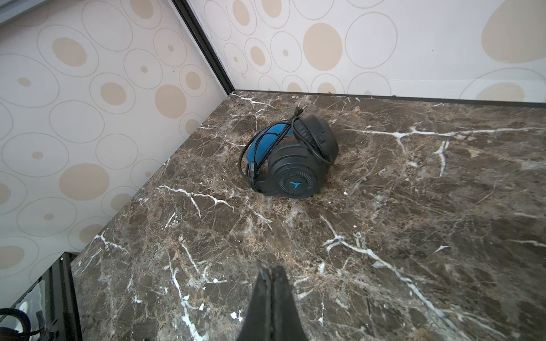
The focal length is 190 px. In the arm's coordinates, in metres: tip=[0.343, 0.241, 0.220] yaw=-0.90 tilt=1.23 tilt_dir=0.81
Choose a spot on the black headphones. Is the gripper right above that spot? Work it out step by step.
Black headphones: pixel (300, 158)
Spot straight below the gripper: (332, 322)
Error right in the image ~ 0.005 m, ignoring height (the point only appears left of the landing spot because of the viewpoint)
Error up in the image ~ 0.181 m
Image right, in the arm's axes = (cos(yaw), sin(yaw)) = (cos(-0.90), sin(-0.90)) = (0.622, -0.783)
Image up, in the arm's axes = (-sin(yaw), cos(yaw)) = (0.783, 0.622)
Move = error right * image right + error up * image up = 0.005 * (0.622, -0.783) + 0.181 * (0.783, 0.622) = (0.145, 0.109) m
New position = tip + move = (0.343, 0.241) + (0.145, 0.109) = (0.488, 0.350) m
Distance to move = sqrt(0.145**2 + 0.109**2) = 0.181 m
Lined up (within 0.02 m)? 0.181 >= 0.02, so no
